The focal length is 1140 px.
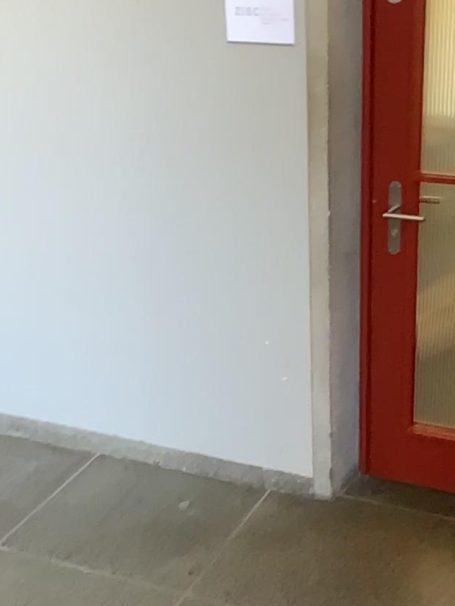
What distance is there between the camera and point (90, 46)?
11.9ft

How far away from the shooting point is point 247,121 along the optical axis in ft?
11.4

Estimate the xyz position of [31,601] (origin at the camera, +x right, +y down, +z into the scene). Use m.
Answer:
(-0.59, 0.89, 3.40)

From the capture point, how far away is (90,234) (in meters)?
3.91

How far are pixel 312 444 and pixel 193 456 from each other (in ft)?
1.57

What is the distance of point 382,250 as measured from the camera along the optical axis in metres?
3.63

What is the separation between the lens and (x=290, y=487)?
152 inches

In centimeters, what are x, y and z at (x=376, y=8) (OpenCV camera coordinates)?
(43, -85, 332)

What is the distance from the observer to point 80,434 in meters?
4.25

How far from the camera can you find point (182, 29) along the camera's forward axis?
3.46 m

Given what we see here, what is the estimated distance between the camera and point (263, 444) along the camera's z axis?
390 cm

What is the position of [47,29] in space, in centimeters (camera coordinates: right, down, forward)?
(-56, -85, 367)

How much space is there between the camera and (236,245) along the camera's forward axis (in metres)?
3.67
